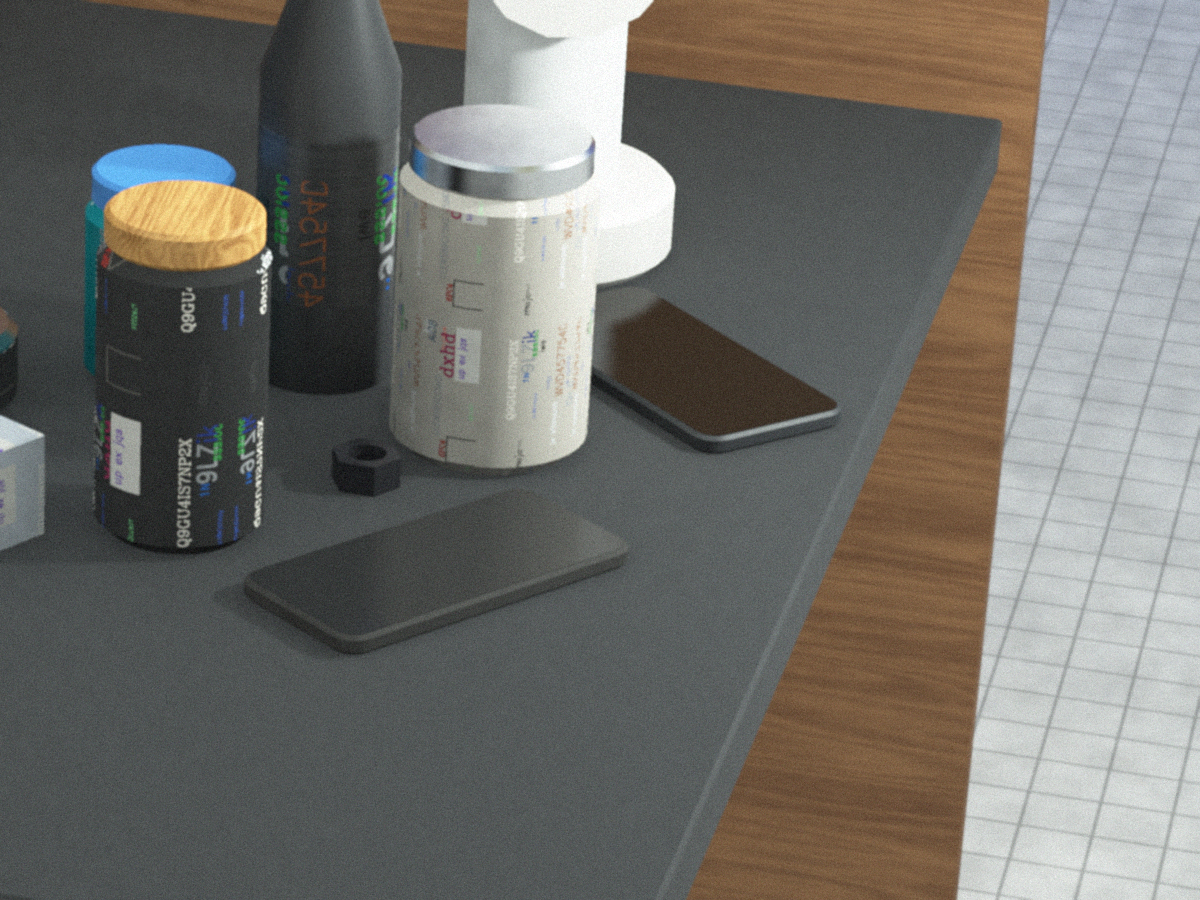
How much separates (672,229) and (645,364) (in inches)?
7.29

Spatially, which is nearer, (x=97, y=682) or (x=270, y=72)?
(x=97, y=682)

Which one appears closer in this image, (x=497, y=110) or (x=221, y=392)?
(x=221, y=392)

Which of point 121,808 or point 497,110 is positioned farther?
point 497,110

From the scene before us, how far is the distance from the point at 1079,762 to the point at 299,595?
4.270 ft

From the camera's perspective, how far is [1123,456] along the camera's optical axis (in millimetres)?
3415

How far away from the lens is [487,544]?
179.0 centimetres

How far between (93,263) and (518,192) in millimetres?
203

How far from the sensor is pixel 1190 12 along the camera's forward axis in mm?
4401

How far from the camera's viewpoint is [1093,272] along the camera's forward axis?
375.7 cm

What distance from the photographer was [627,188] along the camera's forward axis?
208.5cm

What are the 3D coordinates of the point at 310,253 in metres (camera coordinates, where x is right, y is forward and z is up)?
(-0.123, 1.909, 0.083)

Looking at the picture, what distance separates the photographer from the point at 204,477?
1766 millimetres

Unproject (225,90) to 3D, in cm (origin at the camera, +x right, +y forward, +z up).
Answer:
(-18.9, 227.8, 18.2)

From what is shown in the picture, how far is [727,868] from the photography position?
2580mm

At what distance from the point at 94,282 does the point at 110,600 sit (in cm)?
21.1

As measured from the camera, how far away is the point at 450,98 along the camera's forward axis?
2286 millimetres
